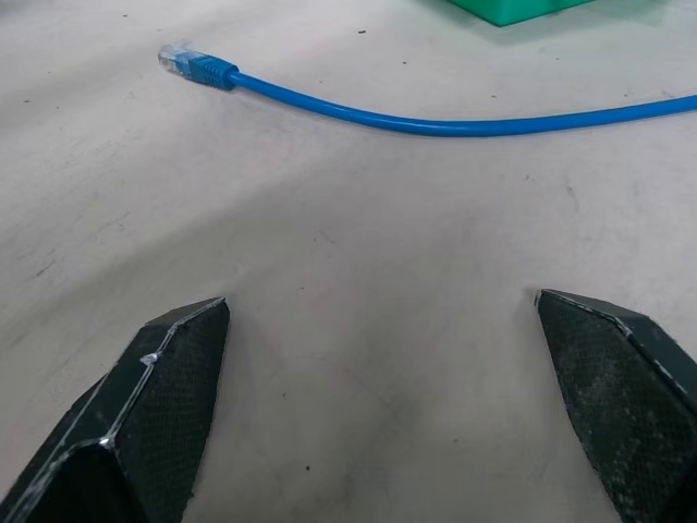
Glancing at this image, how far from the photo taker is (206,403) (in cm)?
8.6

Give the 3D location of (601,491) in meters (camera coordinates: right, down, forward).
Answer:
(0.048, 0.043, 0.079)

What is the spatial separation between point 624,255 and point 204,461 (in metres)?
0.11

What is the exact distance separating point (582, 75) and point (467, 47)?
0.05 meters

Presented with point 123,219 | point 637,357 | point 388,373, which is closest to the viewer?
point 637,357

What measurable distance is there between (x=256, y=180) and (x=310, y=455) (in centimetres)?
8.4

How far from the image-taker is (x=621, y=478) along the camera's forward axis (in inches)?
2.70

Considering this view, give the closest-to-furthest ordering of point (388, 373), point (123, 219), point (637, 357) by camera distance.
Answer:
point (637, 357)
point (388, 373)
point (123, 219)

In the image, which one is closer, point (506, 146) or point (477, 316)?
point (477, 316)

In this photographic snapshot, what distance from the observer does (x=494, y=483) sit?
0.08 meters

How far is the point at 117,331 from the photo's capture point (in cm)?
10.3

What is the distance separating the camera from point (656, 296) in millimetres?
103

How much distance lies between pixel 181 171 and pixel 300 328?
73 mm

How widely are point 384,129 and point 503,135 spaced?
40mm

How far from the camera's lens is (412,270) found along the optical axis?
0.362ft

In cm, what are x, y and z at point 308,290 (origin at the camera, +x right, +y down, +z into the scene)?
(-0.8, 0.7, 10.8)

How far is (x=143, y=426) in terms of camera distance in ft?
0.20

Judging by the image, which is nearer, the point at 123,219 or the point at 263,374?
the point at 263,374

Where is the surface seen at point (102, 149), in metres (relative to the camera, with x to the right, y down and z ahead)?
(-0.084, -0.039, 0.150)

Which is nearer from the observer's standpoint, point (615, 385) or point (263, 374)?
point (615, 385)

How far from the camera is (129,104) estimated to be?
0.17 m

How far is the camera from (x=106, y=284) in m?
0.11

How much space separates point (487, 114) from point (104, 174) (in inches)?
5.20
